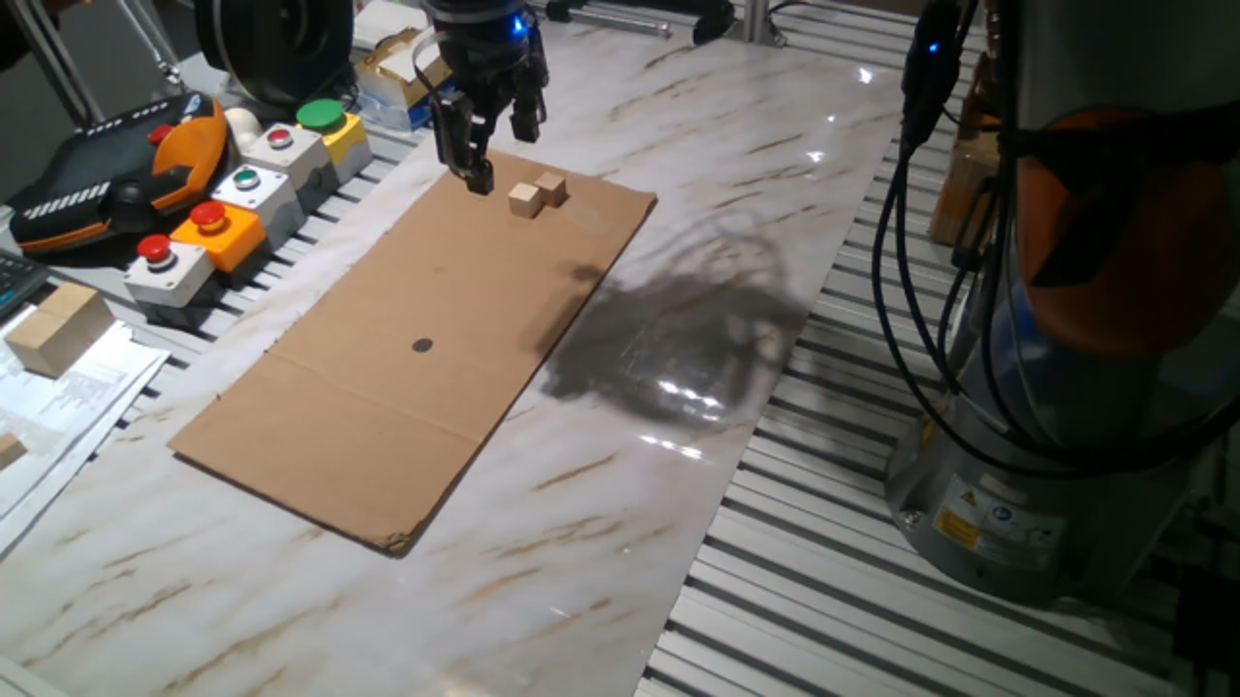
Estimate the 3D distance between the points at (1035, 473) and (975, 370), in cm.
8.8
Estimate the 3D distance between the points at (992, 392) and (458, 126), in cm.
47.5
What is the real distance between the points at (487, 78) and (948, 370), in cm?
45.4
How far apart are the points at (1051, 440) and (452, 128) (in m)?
0.53
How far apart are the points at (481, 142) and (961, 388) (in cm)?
45.0
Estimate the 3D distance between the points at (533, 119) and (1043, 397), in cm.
50.8
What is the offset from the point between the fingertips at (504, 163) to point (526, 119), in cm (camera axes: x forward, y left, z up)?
0.7, -1.9, 4.4
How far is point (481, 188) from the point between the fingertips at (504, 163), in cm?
4.9
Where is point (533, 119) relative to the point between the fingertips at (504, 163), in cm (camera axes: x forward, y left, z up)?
0.3, -2.7, 4.3
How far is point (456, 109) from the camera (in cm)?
73.2
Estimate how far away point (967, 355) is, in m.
0.70
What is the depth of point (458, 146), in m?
0.75
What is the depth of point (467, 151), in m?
0.77
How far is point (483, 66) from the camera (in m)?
0.73
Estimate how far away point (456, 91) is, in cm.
75.1
